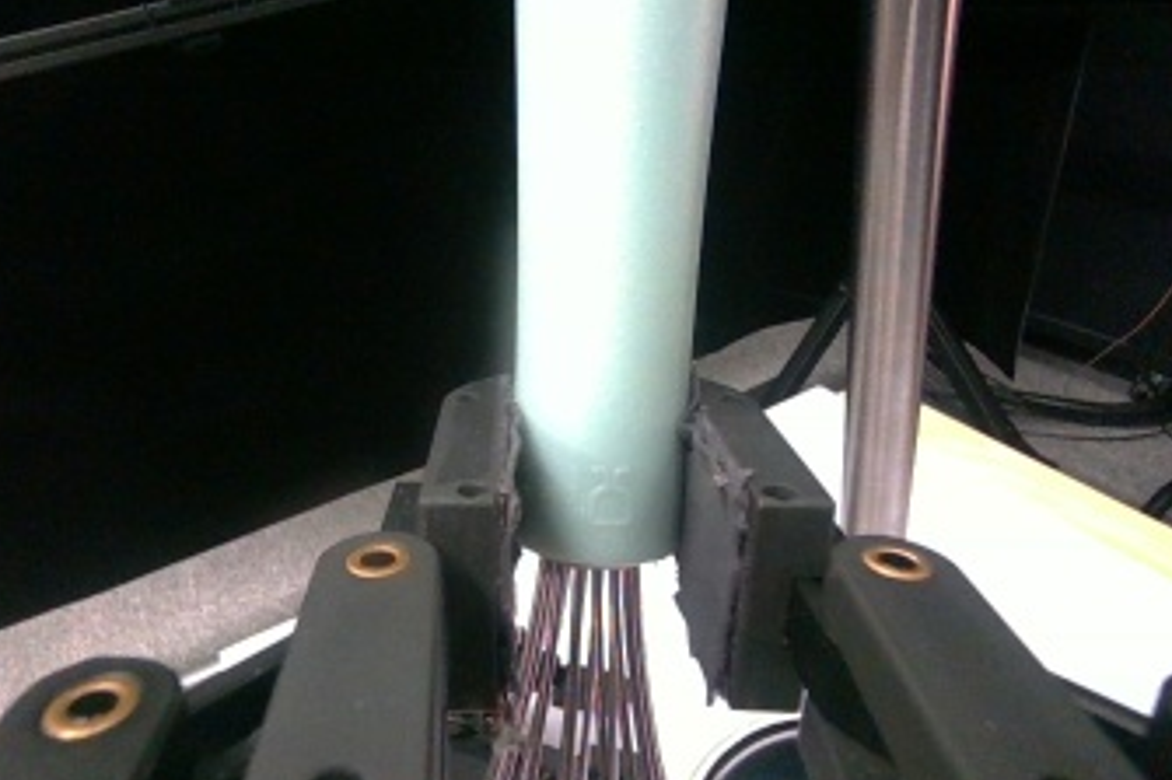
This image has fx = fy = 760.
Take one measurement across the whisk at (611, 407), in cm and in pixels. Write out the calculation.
Real span ≈ 2.1 cm
Opposite edges: (519, 403), (683, 411)
Span in pixels = √((683 - 519)² + (411 - 403)²) = 164 px
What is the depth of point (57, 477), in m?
1.153
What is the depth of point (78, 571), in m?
1.247
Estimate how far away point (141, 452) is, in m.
1.194
